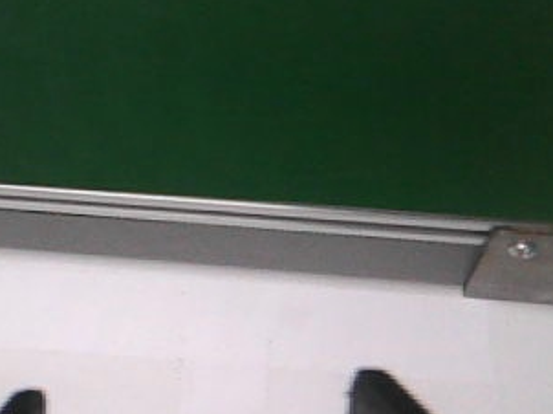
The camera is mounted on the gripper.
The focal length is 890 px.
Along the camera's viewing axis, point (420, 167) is 26.5 cm out.
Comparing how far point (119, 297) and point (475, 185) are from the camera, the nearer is point (475, 185).
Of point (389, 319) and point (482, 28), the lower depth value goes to point (482, 28).
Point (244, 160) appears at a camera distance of 26.9 cm.
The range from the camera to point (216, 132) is 27.2 cm.
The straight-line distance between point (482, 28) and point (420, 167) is 5.0 cm.
